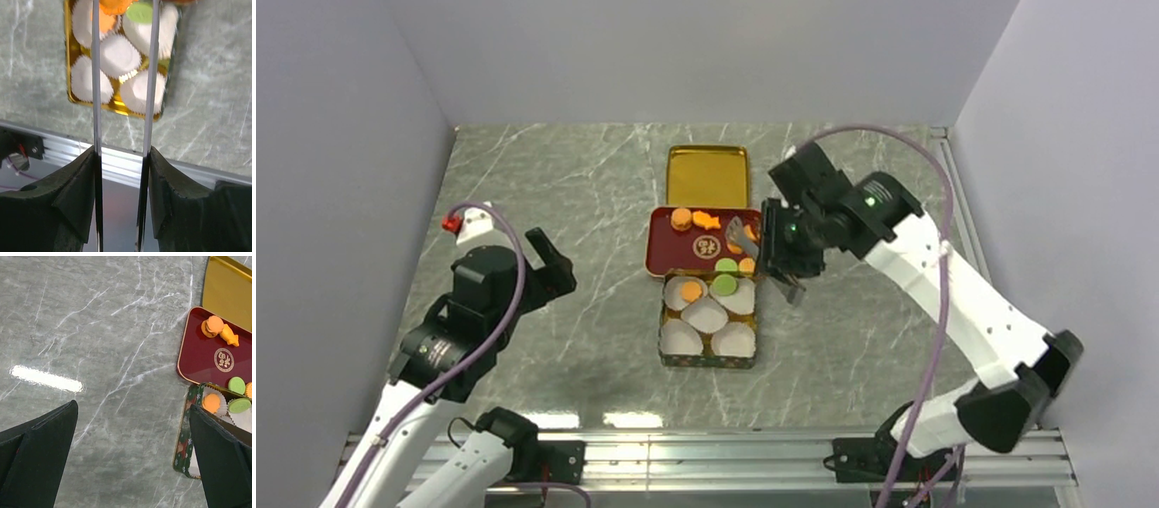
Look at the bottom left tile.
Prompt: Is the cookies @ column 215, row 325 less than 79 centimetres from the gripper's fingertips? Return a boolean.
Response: True

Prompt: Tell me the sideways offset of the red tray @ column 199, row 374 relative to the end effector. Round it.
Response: Right 13 centimetres.

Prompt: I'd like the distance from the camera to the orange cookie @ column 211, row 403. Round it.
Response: 41 centimetres.

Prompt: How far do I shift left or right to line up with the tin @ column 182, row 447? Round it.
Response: Right 8 centimetres.

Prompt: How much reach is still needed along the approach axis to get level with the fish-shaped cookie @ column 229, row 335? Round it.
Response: 29 centimetres.

